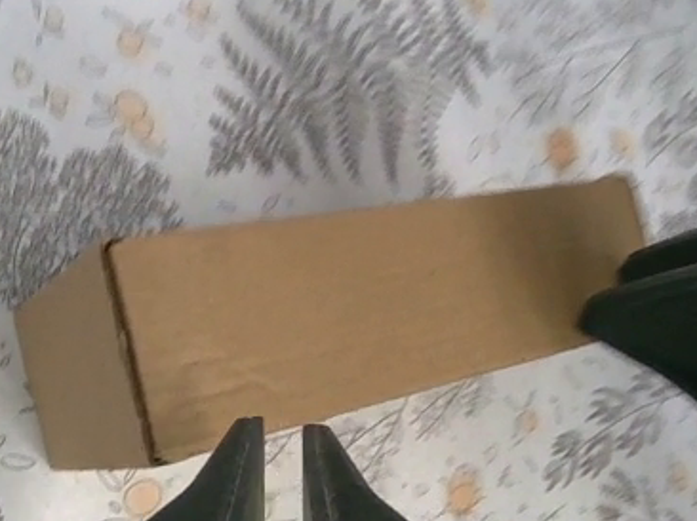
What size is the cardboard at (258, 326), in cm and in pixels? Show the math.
Physical span ~ 19.2 cm
Endpoints: (27, 375), (640, 246)
Span in the image = sqrt((640 - 27)**2 + (375 - 246)**2) = 626 px
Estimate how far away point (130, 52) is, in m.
0.286
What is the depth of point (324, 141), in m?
0.321
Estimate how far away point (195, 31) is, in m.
0.300
